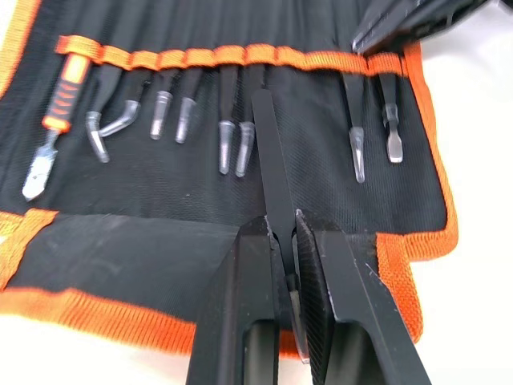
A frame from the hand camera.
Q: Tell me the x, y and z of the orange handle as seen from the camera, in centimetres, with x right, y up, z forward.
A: (-9.5, 5.0, 15.6)
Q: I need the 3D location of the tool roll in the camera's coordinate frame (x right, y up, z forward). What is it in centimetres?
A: (-5.6, -2.5, 12.4)
